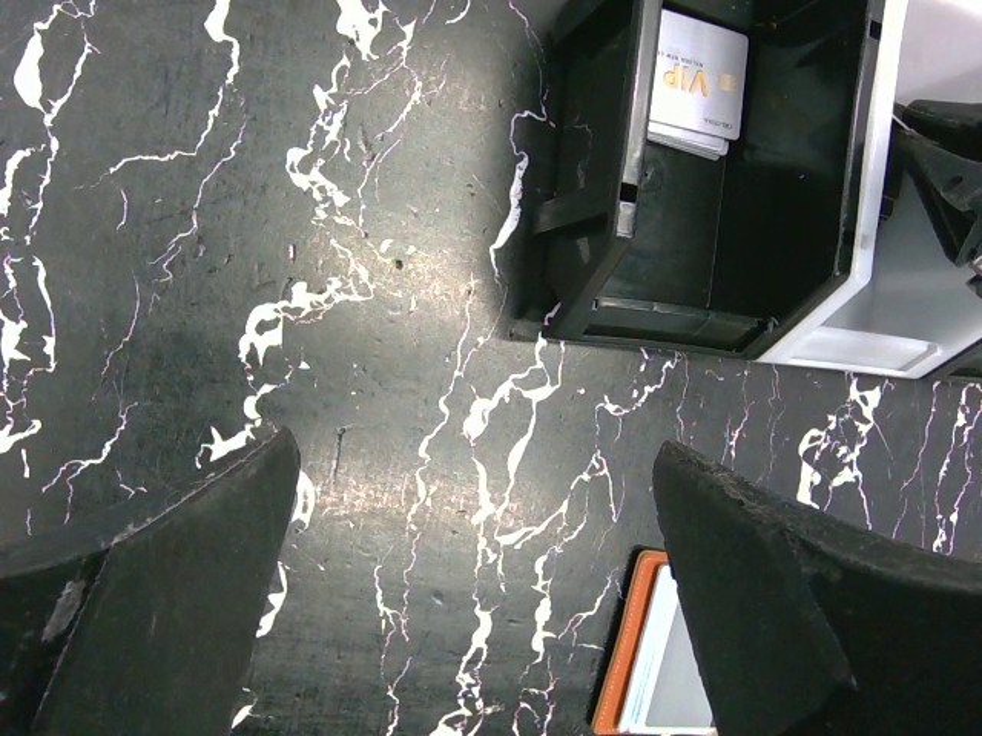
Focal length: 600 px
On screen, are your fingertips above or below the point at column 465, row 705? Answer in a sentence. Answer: The fingertips appear above the point at column 465, row 705 in the picture.
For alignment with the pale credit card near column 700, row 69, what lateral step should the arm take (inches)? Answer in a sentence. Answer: The off-center distance of the pale credit card near column 700, row 69 from the gripper centerline is 4.4 inches right.
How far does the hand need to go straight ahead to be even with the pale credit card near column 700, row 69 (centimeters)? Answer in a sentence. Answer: The approach depth from the fingertips to the pale credit card near column 700, row 69 is about 22.9 centimeters.
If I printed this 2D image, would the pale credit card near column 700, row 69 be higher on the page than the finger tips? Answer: Yes.
